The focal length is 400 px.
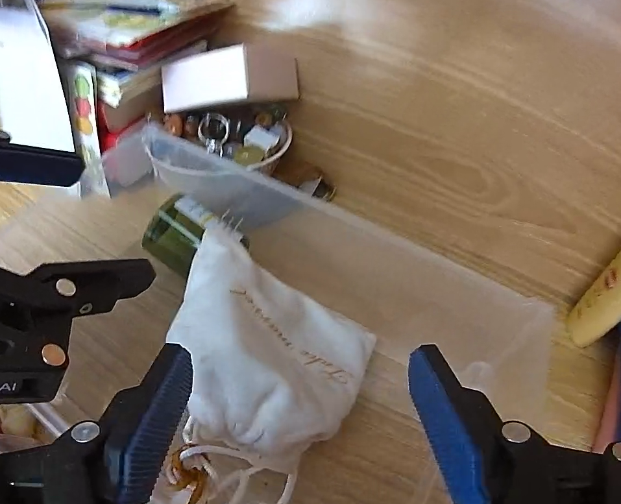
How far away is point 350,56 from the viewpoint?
0.846 feet

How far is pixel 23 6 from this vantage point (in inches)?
6.74

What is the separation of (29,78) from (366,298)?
286 millimetres

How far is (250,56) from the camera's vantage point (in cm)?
22.4

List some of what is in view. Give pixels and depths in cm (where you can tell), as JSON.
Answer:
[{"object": "clear plastic bin", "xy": [407, 276]}, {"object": "green glass bottle", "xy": [174, 229]}, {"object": "white drawstring pouch", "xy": [278, 360], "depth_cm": 15.6}]

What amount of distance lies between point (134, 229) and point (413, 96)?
21.9 centimetres

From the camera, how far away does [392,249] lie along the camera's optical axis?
7.66 inches

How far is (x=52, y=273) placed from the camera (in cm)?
10.8

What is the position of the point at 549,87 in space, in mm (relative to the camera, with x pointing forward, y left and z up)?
(209, -154, 105)

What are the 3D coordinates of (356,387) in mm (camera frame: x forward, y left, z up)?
(190, -23, -67)

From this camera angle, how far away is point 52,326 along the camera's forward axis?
0.10m

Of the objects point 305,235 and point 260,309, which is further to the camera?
point 305,235

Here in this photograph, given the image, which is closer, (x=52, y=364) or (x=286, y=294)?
(x=52, y=364)

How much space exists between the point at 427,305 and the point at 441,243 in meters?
0.12

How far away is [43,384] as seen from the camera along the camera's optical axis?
89 mm

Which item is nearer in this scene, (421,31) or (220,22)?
(421,31)

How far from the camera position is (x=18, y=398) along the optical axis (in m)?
0.08

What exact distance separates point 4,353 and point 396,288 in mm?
181
